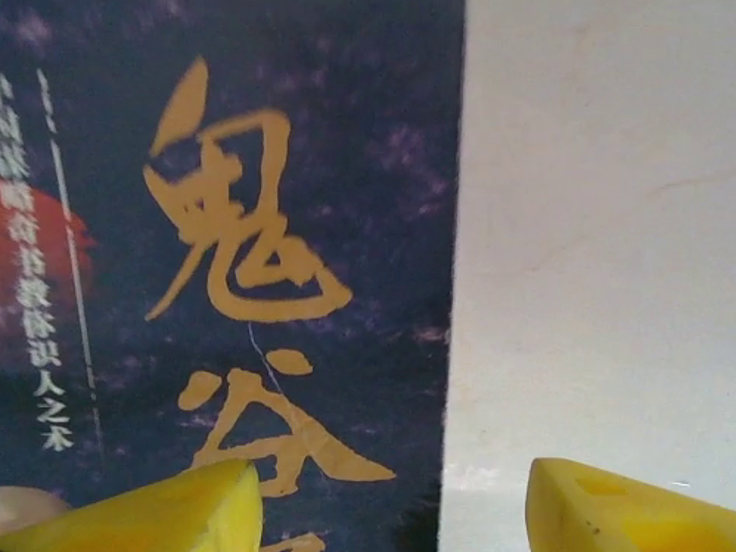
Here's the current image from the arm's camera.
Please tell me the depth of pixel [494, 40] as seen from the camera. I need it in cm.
approximately 13 cm
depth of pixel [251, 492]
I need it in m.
approximately 0.09 m
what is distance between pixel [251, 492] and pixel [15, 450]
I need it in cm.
approximately 5 cm
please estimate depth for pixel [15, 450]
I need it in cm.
approximately 11 cm
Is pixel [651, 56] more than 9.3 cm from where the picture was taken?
yes
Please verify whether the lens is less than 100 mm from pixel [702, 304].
no
